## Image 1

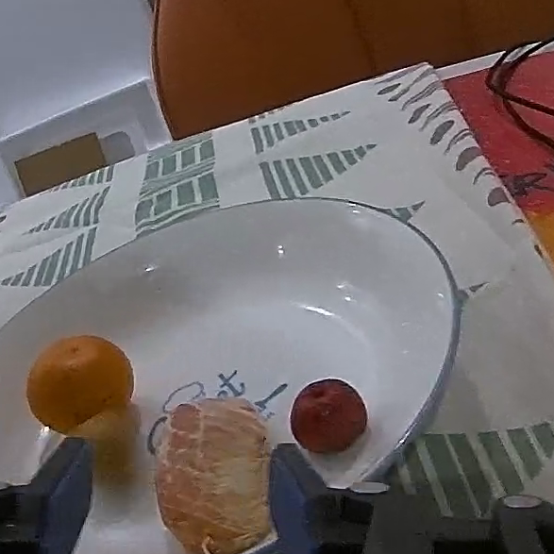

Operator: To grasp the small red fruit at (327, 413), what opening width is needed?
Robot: ~2.5 cm
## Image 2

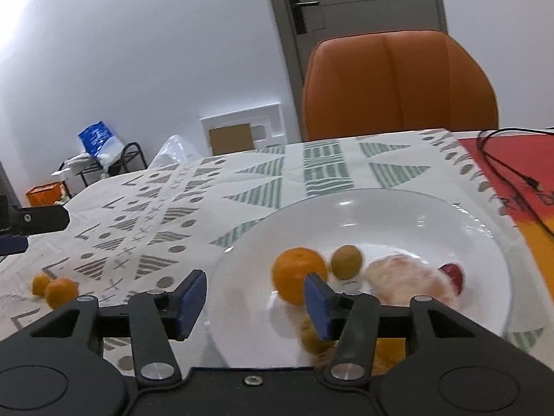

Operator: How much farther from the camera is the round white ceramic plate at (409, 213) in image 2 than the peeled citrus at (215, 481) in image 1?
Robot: 4.0 cm
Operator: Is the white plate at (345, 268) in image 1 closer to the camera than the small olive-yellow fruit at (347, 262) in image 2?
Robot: no
